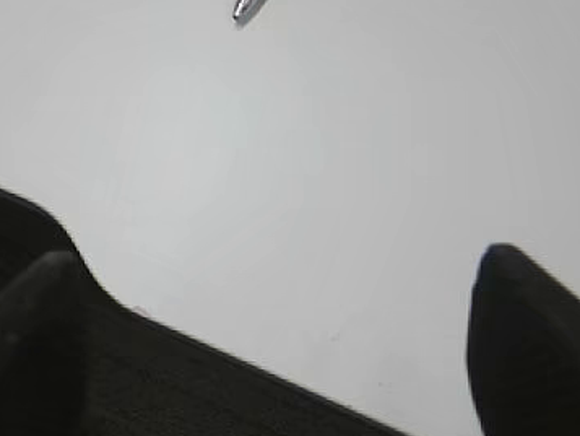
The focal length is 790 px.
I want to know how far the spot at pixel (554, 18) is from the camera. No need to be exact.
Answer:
It's about 36 centimetres away.
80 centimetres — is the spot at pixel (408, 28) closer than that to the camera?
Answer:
Yes.
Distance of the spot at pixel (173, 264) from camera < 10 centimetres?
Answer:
No.
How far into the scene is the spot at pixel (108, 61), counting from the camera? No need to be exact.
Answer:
The spot at pixel (108, 61) sits about 35 centimetres away.
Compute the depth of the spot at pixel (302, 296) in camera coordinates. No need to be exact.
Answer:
Maybe 32 centimetres.
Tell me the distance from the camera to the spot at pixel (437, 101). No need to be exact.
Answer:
Around 35 centimetres.
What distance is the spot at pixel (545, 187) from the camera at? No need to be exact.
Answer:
Maybe 34 centimetres.
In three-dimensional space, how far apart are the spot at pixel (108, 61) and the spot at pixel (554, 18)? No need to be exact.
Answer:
They're about 21 centimetres apart.
